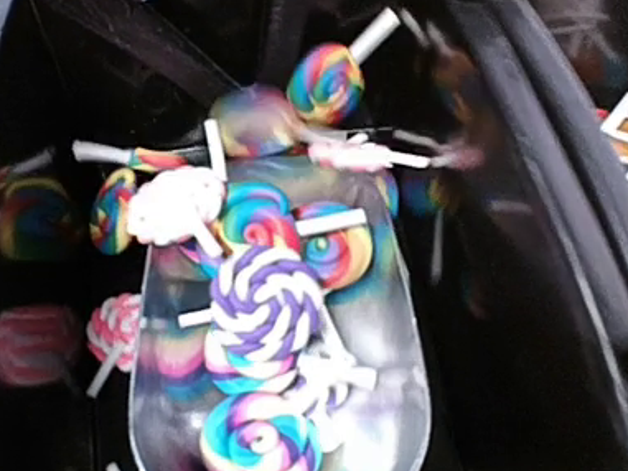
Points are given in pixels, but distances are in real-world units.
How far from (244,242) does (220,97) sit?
0.045 metres

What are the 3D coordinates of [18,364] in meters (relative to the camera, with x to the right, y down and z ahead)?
(-0.059, 0.026, 0.100)

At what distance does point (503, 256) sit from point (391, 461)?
0.045m

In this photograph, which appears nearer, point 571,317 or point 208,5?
point 571,317

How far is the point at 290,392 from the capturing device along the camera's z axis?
10.8 cm

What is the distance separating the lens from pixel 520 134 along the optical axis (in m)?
0.096

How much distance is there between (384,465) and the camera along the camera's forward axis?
0.099m

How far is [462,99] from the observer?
11.5 cm

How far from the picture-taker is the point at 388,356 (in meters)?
0.114

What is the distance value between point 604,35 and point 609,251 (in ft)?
0.380

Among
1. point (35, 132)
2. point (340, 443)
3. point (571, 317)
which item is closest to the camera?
point (571, 317)

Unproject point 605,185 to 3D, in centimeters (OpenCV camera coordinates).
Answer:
(5.2, -1.0, 9.0)

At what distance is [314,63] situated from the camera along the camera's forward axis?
5.75 inches

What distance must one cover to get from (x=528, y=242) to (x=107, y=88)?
0.123 metres

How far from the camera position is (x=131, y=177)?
153 mm

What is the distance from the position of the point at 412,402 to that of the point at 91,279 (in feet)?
0.326

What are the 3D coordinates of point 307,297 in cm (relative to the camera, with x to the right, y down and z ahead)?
(-0.1, 1.3, 11.5)

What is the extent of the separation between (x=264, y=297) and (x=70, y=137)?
8.3 centimetres

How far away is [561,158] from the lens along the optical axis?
9.4 cm

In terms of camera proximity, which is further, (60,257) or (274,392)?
(60,257)

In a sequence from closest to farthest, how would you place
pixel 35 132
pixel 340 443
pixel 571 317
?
pixel 571 317
pixel 340 443
pixel 35 132

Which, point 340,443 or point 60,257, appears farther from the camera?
point 60,257

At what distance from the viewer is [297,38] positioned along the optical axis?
0.136 meters
